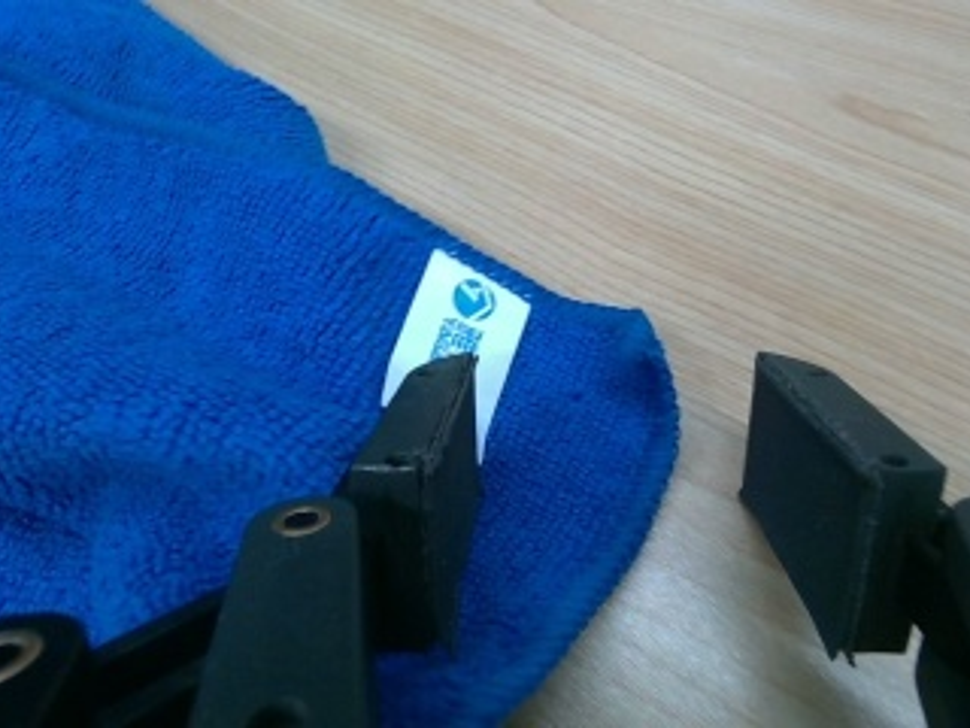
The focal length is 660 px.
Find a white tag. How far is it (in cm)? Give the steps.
Pixel: (465, 316)
Opposite edges: (400, 332), (508, 373)
Span in pixels = √((508 - 400)² + (373 - 332)²) = 116 px
True span ≈ 1.9 cm
Depth = focal length × true span / span in pixels = 660 × 1.9 / 116 = 10.8 cm
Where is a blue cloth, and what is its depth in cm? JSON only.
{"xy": [168, 271], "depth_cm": 12.2}
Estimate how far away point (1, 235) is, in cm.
13.0
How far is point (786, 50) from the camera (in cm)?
16.8
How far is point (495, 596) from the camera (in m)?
0.087
